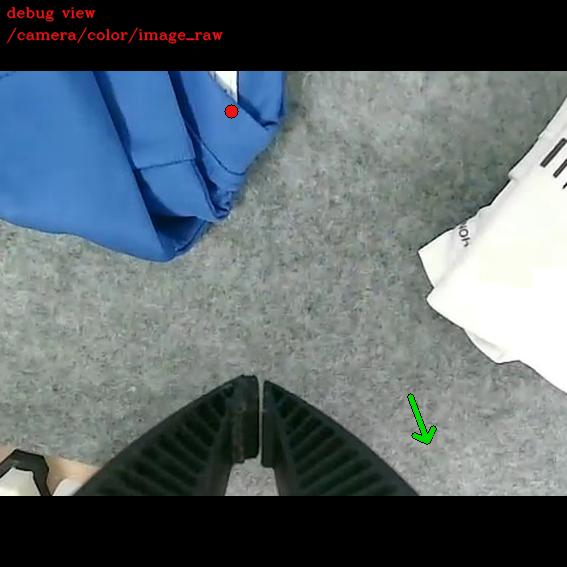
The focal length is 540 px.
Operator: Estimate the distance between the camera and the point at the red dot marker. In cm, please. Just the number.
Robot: 19.5
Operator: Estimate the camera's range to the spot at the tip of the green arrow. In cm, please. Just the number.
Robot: 26.0
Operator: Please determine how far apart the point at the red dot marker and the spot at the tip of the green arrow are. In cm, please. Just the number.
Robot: 17.6
